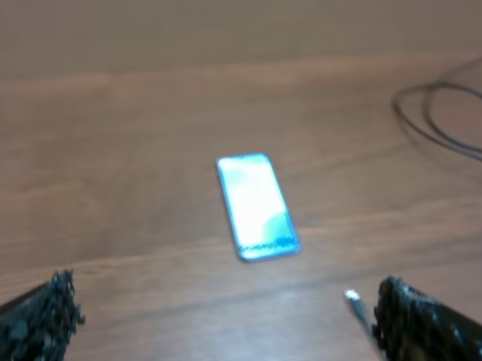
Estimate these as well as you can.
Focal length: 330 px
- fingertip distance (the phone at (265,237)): 31.8 cm
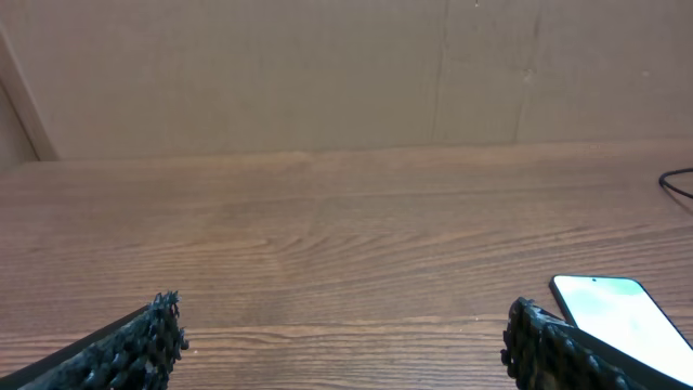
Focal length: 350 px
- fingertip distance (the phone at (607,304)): 30.3 cm
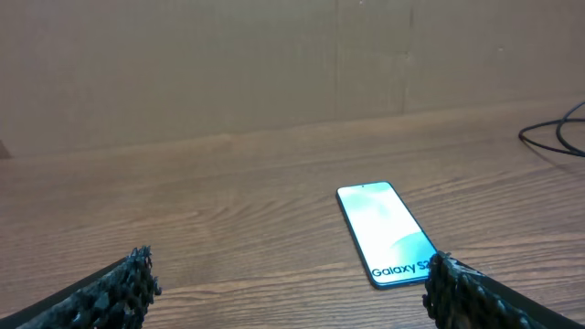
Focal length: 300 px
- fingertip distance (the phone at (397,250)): 24.2 cm
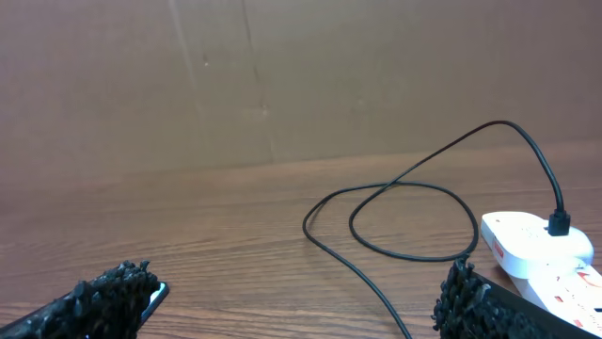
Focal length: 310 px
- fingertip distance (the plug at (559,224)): 28.1 cm
